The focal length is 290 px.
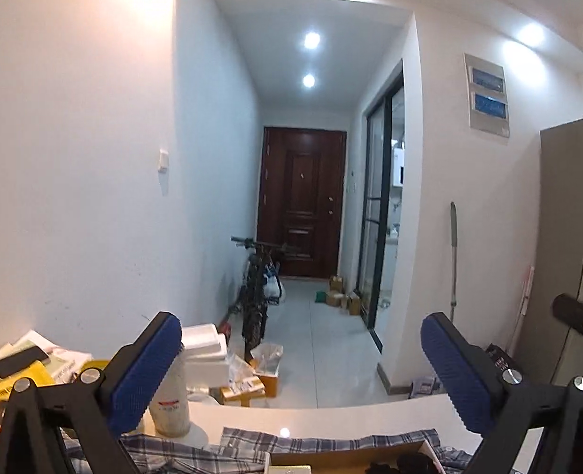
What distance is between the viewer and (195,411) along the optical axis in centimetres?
44.7

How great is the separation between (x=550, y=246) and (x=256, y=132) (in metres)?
3.373

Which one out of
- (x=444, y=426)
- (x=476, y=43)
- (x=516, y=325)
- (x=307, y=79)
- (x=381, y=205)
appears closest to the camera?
(x=444, y=426)

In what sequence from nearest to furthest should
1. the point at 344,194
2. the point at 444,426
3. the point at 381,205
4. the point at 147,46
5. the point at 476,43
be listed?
the point at 444,426, the point at 147,46, the point at 476,43, the point at 381,205, the point at 344,194

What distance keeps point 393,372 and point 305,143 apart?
3.343 m

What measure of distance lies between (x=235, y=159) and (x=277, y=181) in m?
1.566

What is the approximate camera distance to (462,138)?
1351mm

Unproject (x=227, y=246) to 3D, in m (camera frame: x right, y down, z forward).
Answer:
(-0.581, 0.084, 2.588)

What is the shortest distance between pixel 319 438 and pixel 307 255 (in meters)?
3.800

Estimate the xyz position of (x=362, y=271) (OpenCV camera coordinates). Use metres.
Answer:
(0.768, 0.369, 3.040)

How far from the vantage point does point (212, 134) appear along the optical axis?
1.857m

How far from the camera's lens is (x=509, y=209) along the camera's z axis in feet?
4.522

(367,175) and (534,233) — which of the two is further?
(367,175)

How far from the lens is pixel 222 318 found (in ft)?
8.073

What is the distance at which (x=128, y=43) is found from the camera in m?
0.718

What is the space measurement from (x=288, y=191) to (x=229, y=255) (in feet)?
5.749

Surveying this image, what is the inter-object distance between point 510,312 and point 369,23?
2191 millimetres

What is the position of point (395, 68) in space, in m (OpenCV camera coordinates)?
(0.760, -1.241, 1.777)

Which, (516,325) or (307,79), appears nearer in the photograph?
(516,325)

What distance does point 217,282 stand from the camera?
2.320 meters

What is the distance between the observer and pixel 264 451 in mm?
367

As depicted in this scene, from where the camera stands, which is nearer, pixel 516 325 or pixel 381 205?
pixel 516 325

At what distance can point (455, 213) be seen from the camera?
4.499ft
